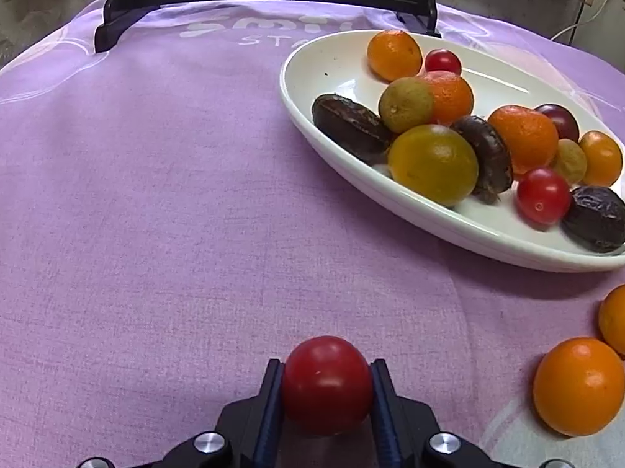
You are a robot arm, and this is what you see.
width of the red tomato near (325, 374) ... 2.6 cm
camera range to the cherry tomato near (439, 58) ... 25.6 cm
